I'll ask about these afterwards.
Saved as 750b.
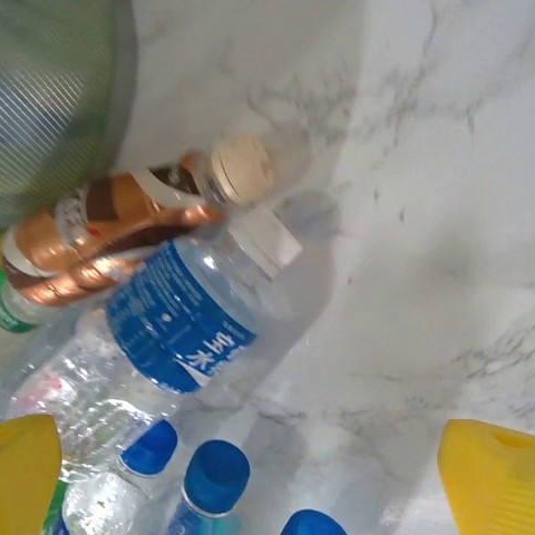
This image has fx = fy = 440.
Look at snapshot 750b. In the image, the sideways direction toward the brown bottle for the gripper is left.
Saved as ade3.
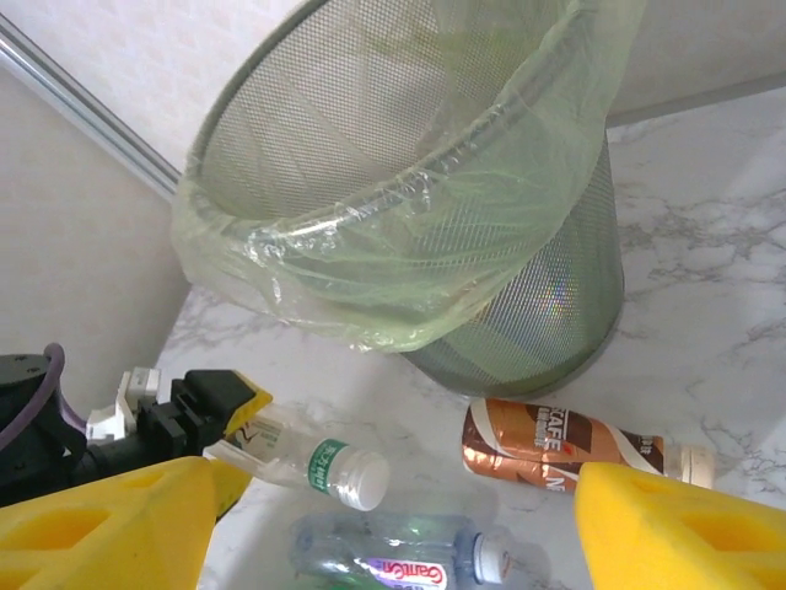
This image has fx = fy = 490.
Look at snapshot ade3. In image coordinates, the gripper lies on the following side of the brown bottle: left.
